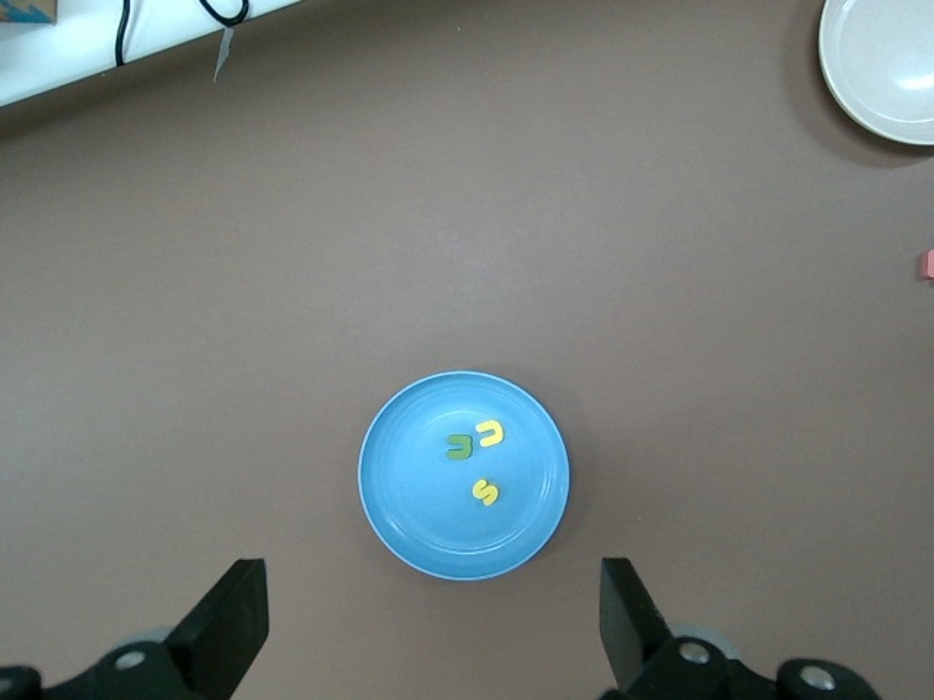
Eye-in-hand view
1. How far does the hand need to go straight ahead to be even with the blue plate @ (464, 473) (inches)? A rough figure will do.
approx. 15 in
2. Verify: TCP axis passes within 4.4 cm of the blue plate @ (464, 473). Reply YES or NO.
NO
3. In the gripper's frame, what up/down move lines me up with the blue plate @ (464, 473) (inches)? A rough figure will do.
3 in down
